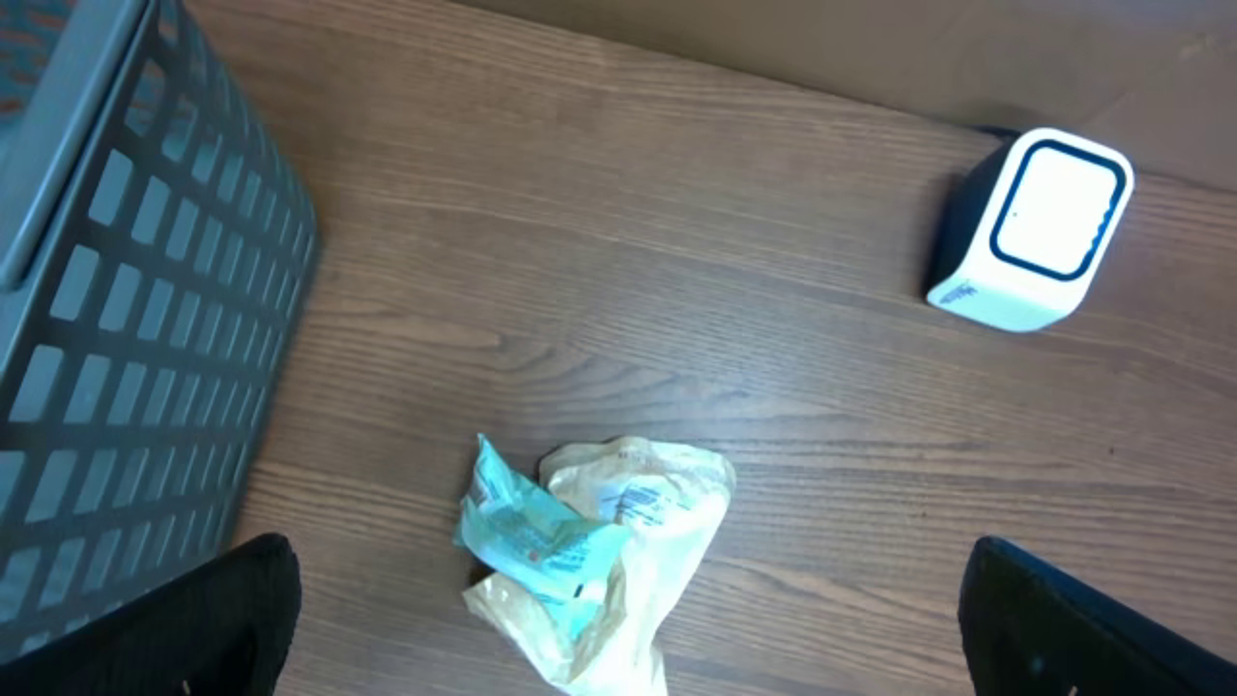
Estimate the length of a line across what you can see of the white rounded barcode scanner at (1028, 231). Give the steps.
Real size ≈ 13.9 cm
Opposite edges: (994, 325), (1064, 133)
Size in the image = sqrt((1064 - 994)^2 + (325 - 133)^2) = 204 px
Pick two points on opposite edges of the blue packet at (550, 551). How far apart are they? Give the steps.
Real size ≈ 10.2 cm
Opposite edges: (465, 497), (605, 587)
Size in the image = sqrt((605 - 465)^2 + (587 - 497)^2) = 166 px
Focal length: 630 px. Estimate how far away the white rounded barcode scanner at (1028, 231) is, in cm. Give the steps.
Distance from the camera = focal length * real size / size in the image = 630 * 13.9 / 204 = 42.9 cm
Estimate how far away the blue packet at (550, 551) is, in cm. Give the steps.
Distance from the camera = focal length * real size / size in the image = 630 * 10.2 / 166 = 38.7 cm
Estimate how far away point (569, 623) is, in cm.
38.3
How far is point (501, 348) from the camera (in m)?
0.460
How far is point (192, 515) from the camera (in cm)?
35.4
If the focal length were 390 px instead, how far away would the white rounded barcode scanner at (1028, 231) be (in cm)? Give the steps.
Distance from the camera = focal length * real size / size in the image = 390 * 13.9 / 204 = 26.6 cm
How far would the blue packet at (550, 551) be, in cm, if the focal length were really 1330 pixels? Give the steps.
Distance from the camera = focal length * real size / size in the image = 1330 * 10.2 / 166 = 81.7 cm
